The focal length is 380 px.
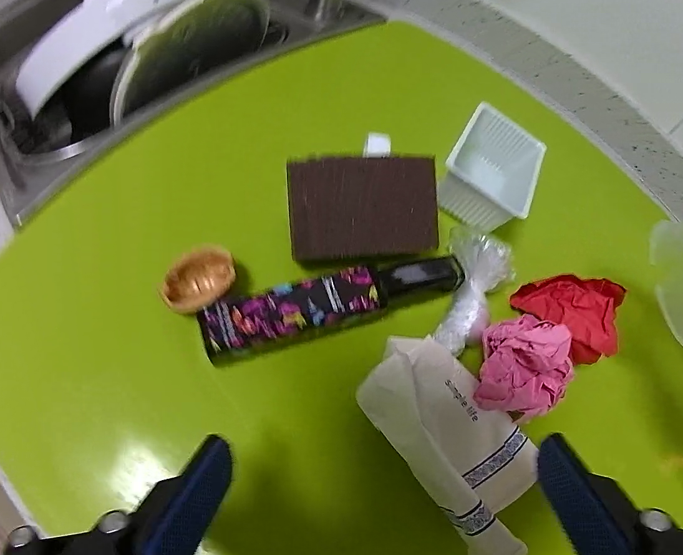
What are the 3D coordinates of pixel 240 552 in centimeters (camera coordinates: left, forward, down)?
(4.6, 12.5, 11.2)

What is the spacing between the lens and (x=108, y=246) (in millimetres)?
183

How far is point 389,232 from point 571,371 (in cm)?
11.0

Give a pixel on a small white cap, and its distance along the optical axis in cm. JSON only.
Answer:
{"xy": [378, 144], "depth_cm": 20.2}

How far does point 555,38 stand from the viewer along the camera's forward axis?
11.72 inches

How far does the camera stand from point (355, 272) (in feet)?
0.559

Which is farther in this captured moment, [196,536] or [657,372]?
[657,372]

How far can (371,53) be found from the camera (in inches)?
12.20

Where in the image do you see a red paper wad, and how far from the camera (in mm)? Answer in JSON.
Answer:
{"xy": [574, 307], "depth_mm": 167}

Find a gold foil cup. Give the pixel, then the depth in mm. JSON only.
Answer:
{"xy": [198, 277], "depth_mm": 172}

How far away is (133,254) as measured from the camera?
18.3cm

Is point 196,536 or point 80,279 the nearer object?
point 196,536

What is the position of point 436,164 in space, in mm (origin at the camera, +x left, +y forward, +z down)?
(-62, 247, -78)

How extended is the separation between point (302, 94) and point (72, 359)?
0.747ft

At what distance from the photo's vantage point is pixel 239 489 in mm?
139

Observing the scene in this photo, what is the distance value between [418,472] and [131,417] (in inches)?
5.03

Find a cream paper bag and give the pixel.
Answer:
(444, 443)

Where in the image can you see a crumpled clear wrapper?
(474, 288)

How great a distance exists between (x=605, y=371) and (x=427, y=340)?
13.5 centimetres

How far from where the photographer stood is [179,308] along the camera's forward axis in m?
0.159

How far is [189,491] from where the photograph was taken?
7.8 cm

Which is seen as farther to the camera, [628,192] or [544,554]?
[628,192]

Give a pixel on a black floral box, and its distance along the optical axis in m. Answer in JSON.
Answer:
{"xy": [312, 310], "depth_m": 0.159}
